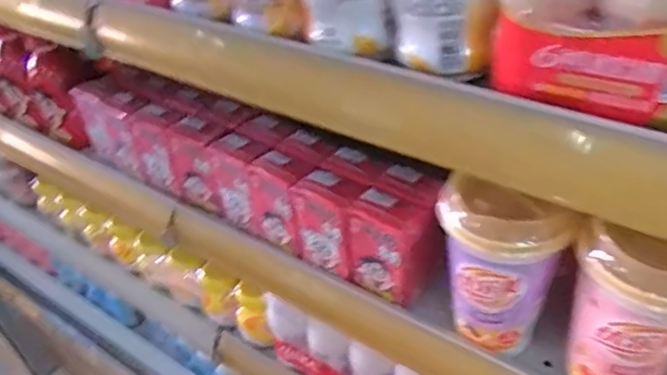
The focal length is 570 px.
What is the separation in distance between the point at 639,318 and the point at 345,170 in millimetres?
233

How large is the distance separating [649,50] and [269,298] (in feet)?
1.447

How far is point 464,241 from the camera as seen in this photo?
1.141 ft

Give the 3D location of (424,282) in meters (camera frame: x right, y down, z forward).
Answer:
(0.070, 0.073, 0.434)

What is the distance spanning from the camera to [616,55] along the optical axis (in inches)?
9.16

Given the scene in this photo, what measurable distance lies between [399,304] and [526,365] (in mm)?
103

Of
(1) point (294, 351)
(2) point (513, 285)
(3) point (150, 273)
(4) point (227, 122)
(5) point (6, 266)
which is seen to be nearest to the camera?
(2) point (513, 285)

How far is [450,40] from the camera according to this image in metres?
0.287

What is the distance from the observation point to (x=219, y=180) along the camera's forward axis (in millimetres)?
519

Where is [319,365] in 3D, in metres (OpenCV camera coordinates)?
(-0.014, 0.184, 0.585)

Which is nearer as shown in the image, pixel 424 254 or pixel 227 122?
pixel 424 254

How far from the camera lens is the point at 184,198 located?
56.2cm

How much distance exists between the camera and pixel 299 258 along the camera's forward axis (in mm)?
486

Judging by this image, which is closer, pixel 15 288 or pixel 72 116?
pixel 72 116

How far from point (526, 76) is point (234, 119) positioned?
323 mm

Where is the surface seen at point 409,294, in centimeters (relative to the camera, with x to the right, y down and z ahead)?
(5.8, 8.2, 43.2)

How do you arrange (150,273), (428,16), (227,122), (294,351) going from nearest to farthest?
(428,16)
(227,122)
(294,351)
(150,273)

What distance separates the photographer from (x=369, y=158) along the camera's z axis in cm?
46.3

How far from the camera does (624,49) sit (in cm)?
23.0

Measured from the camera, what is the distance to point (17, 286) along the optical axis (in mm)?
1342

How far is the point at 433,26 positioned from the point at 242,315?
46.5cm

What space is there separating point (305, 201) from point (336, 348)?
0.629 feet
